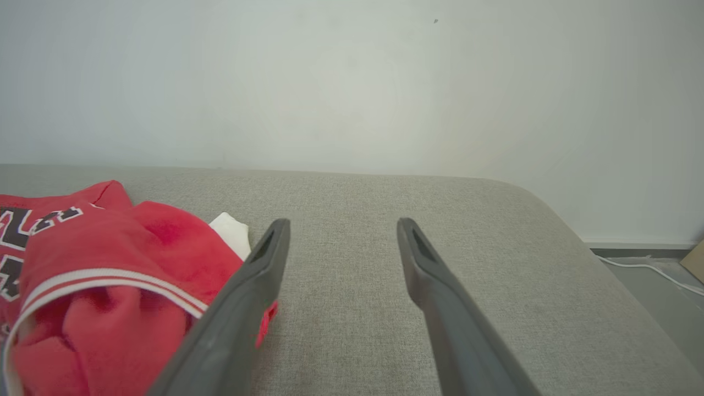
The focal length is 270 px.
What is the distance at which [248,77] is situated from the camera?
18.47 inches

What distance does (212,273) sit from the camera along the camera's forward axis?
17.6cm

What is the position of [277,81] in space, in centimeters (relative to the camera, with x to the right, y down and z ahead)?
(-12.9, -20.4, 47.5)

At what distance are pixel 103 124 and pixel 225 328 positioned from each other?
26.02 inches

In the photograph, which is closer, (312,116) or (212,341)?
(212,341)

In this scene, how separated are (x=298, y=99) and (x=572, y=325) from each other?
0.484 m

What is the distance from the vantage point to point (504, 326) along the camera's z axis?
20.9 centimetres

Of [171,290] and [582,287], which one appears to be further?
[582,287]

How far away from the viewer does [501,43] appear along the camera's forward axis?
17.36 inches

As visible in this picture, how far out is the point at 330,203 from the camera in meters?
0.327

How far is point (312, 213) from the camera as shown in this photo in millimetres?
306

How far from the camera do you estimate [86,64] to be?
451 mm

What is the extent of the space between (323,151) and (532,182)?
469 mm

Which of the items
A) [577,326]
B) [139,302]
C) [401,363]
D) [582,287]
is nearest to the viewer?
[139,302]

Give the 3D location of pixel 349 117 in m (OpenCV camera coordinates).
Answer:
(-0.001, -0.151, 0.511)

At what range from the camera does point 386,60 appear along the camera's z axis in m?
0.457

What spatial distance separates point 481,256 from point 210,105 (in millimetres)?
506

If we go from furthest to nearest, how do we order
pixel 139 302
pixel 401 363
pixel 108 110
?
1. pixel 108 110
2. pixel 401 363
3. pixel 139 302

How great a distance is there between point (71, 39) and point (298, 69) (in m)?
0.388

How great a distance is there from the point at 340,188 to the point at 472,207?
0.567 ft

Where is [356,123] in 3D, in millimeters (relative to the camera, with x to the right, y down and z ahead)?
(11, -141, 517)

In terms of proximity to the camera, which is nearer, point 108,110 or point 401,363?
point 401,363

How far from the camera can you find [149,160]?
558 millimetres
